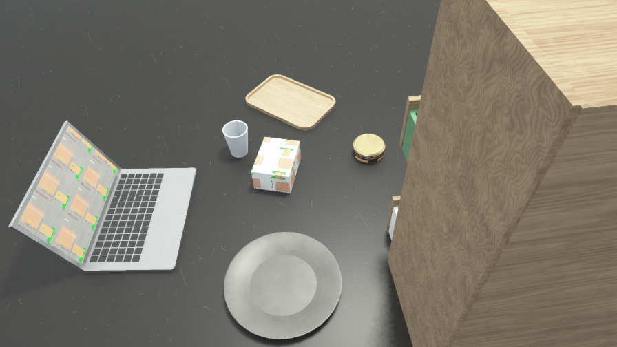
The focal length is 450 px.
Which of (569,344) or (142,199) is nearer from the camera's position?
(569,344)

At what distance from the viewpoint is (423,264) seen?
744 mm

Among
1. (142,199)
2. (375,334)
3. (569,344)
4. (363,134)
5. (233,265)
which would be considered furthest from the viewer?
(363,134)

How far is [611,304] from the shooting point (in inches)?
25.40

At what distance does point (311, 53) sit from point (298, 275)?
85.3 cm

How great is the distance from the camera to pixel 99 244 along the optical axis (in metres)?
1.035

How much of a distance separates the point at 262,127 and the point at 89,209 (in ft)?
1.660

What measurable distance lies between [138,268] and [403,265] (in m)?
0.571

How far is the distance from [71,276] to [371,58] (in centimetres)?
109.1

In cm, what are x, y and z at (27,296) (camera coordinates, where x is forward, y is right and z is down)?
(96.6, -60.1, 26.3)

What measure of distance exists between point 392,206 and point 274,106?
0.557m

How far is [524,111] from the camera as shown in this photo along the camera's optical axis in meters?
0.400

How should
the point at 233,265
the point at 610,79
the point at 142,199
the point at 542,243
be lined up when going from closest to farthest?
the point at 610,79, the point at 542,243, the point at 233,265, the point at 142,199

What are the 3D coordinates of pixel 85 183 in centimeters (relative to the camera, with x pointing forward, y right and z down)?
(106.6, -52.7, 2.4)

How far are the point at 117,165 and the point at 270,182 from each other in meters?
0.415

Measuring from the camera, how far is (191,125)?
1.317 metres

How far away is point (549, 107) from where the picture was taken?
1.194 feet

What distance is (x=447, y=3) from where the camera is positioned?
531 mm

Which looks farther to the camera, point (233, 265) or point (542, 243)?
point (233, 265)

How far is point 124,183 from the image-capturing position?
3.798 feet

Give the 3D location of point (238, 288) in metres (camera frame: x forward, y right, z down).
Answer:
(0.955, -0.148, 0.243)

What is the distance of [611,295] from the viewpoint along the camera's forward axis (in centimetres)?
61.7

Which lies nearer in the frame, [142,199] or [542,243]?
[542,243]
